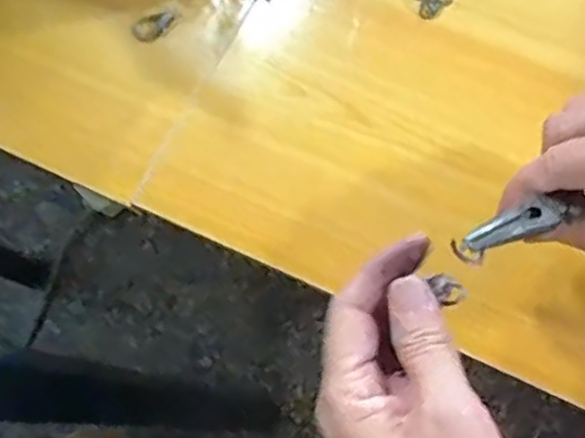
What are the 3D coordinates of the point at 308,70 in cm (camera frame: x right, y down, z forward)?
(1.1, -8.3, 40.1)

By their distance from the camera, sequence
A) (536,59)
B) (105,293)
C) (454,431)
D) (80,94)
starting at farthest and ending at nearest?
1. (105,293)
2. (80,94)
3. (536,59)
4. (454,431)

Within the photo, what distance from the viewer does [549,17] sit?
1.235 feet

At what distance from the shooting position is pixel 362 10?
406 mm

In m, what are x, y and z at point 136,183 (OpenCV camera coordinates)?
(-0.078, -0.018, 0.400)

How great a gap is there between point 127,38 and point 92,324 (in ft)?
1.876

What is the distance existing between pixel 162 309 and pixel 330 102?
58.9cm

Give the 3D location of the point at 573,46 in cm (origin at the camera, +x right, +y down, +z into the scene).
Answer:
(15.5, -9.7, 36.6)

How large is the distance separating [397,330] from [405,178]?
11.7 cm

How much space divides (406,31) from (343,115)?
0.062 m

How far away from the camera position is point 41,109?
0.429m

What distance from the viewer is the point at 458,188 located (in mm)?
359

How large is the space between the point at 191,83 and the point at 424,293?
0.670ft

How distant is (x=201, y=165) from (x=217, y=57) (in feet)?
0.213

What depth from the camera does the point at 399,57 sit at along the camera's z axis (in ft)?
1.285

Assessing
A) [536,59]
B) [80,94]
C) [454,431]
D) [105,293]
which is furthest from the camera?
[105,293]

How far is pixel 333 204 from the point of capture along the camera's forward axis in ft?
1.225

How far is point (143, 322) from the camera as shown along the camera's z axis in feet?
3.030

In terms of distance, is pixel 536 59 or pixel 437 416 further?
pixel 536 59

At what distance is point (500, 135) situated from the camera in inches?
14.28

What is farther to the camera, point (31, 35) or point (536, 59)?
point (31, 35)

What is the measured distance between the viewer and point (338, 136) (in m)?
0.384

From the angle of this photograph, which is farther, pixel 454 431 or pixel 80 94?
pixel 80 94
